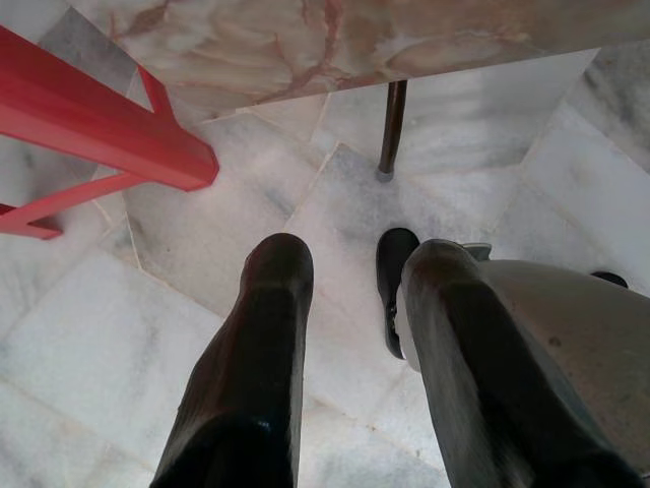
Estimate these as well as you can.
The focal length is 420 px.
Camera-to-tiled floor located at x=486, y=133 range?
[A] 62.2 centimeters
[B] 100.0 centimeters
[C] 38.7 centimeters
[D] 24.0 centimeters
A

Camera-to-surface at x=207, y=265 range?
[A] 40.8 centimeters
[B] 66.3 centimeters
B

Camera-to-surface at x=374, y=79 range?
[A] 21.5 centimeters
[B] 62.7 centimeters
[C] 36.7 centimeters
C

Camera-to-surface at x=341, y=298 range?
[A] 138.5 centimeters
[B] 64.4 centimeters
B

Camera-to-surface at x=142, y=231 range?
[A] 6.7 centimeters
[B] 31.2 centimeters
[C] 14.4 centimeters
[D] 67.2 centimeters
D

Camera-to-surface at x=194, y=164 range?
[A] 27.1 centimeters
[B] 59.3 centimeters
B

